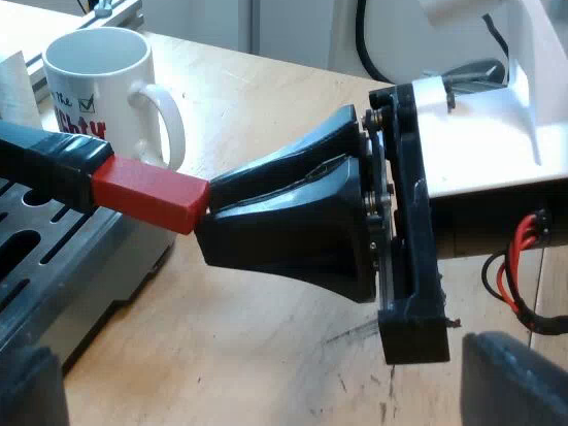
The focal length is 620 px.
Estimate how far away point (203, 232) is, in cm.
25.3
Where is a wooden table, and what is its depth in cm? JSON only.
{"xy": [248, 346], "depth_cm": 39.0}
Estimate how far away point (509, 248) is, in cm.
22.3
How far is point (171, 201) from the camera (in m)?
0.25
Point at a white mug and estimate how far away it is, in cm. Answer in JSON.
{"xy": [104, 88], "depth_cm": 45.2}
